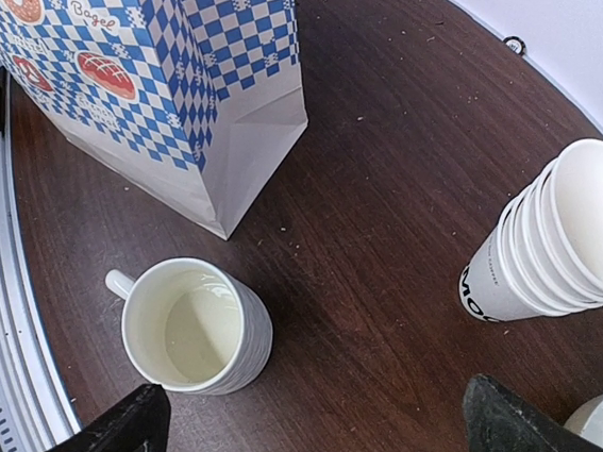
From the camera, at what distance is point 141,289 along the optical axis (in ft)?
0.78

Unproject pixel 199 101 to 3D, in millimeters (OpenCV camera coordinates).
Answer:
(-68, -82, 224)

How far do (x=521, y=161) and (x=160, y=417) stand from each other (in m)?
0.41

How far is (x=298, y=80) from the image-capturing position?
0.30 metres

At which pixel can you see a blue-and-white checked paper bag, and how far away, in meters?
[179,66], 0.181 meters

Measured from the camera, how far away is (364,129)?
0.37 m

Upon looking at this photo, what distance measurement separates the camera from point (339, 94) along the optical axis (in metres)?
0.39

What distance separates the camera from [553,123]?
0.37m

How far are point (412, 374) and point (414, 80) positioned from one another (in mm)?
329

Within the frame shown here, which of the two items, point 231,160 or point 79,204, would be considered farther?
point 79,204

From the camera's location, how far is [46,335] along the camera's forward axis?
0.30 meters

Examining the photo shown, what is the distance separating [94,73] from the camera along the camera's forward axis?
0.629 feet

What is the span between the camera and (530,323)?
0.927ft

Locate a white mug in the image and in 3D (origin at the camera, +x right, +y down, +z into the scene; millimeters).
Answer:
[194,327], at (-92, 87, 293)

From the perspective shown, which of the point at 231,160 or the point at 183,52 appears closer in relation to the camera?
the point at 183,52

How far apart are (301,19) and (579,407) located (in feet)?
1.86

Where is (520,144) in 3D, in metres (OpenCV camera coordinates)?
(0.253, -0.093, 0.357)

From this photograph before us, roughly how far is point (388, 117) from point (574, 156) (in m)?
0.25
